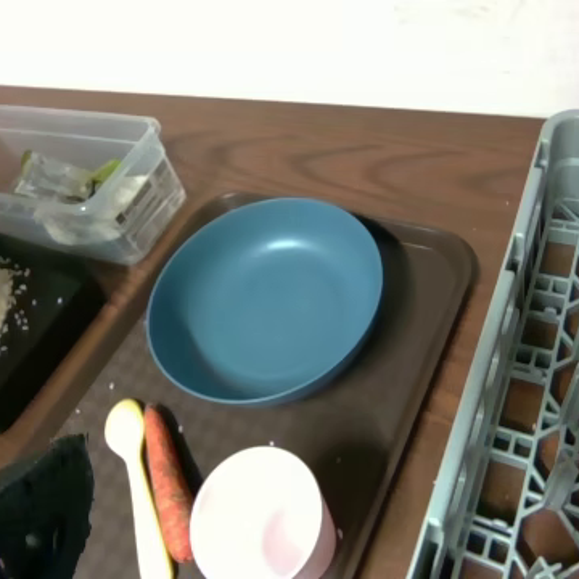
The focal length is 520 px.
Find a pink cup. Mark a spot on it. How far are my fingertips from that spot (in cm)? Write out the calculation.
Where the fingertips would meet: pixel (336, 478), depth ≈ 9.5 cm
Pink cup: pixel (262, 528), depth ≈ 28.4 cm
Forward = object depth − fingertip depth = 28.4 − 9.5 = 18.9 cm
Right of the fingertips ≈ -4.0 cm
Down from the fingertips ≈ 9.7 cm
Total distance = √(forward² + right² + down²) = √(18.9² + (-4.0)² + 9.7²) = 21.6 cm
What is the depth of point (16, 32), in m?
0.768
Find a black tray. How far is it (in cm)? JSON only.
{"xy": [344, 428], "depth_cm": 39.4}
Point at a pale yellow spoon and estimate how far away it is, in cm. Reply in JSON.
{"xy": [126, 431], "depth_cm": 42.6}
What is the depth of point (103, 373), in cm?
47.4
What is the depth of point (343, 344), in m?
0.429
